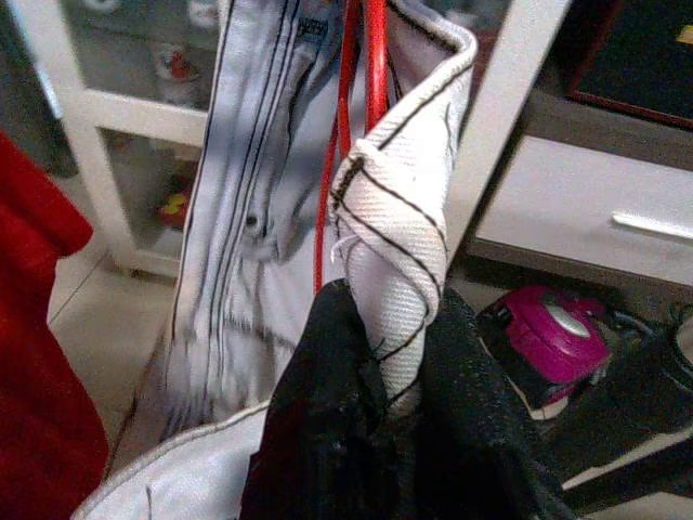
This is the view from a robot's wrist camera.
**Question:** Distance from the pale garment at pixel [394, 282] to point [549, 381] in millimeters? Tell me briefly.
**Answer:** Best guess: 934 millimeters.

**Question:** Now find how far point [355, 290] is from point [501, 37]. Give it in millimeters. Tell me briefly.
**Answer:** My estimate is 575 millimeters.

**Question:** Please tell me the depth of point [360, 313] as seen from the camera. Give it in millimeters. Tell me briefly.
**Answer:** Maybe 66 millimeters.

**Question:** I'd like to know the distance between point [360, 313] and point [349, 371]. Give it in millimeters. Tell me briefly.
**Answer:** About 9 millimeters apart.

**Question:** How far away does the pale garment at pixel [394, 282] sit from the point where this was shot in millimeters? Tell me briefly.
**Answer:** 61 millimeters, roughly.

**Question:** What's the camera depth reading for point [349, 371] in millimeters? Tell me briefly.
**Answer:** 60 millimeters from the camera.

